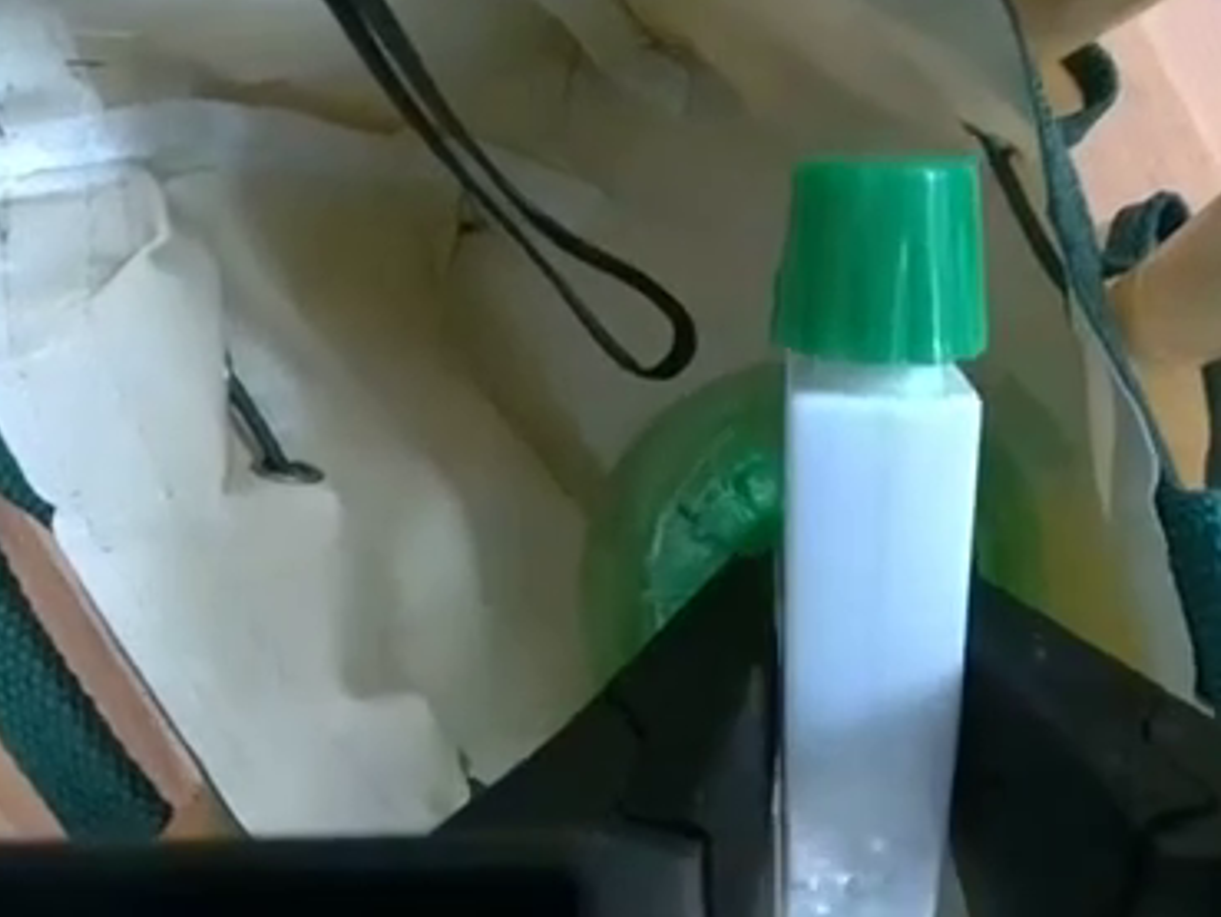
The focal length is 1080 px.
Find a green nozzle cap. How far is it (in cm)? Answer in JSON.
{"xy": [881, 292], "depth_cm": 7.7}
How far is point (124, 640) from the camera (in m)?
0.136
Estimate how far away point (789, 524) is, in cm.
8.1
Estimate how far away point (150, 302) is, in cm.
15.6
